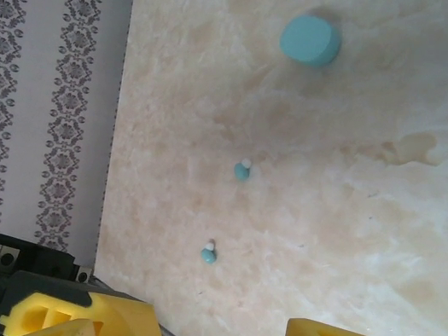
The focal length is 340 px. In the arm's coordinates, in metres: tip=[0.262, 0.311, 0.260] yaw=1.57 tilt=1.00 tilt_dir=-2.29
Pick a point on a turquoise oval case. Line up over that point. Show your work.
Turquoise oval case: pixel (309, 40)
Where the gripper would land: (438, 282)
Offset right in the picture ≈ -0.076 m
Offset up in the picture ≈ 0.226 m
Picture right, in the arm's axes = (cos(yaw), sin(yaw)) = (cos(1.57), sin(1.57)) = (0.001, 1.000)
Picture up, in the arm's axes = (-sin(yaw), cos(yaw)) = (-1.000, 0.001)
Move = offset right × picture right + offset up × picture up = -0.076 × (0.001, 1.000) + 0.226 × (-1.000, 0.001) = (-0.226, -0.076) m
New position = tip + move = (0.262, 0.311) + (-0.226, -0.076) = (0.036, 0.235) m
Distance to move = √((-0.226)² + (-0.076)²) = 0.238 m
Lined up before moving (within 0.02 m)? 0.238 ≥ 0.02, so no
